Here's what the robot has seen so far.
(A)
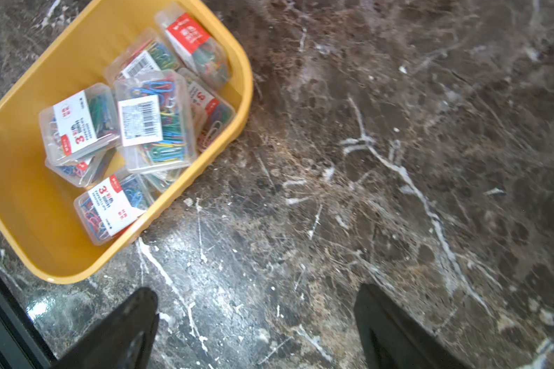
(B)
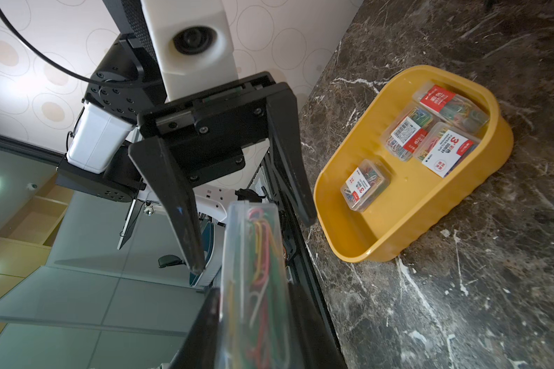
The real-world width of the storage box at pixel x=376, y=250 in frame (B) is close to 16.5 cm.
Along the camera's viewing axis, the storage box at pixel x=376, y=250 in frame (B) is 27.9 cm out.
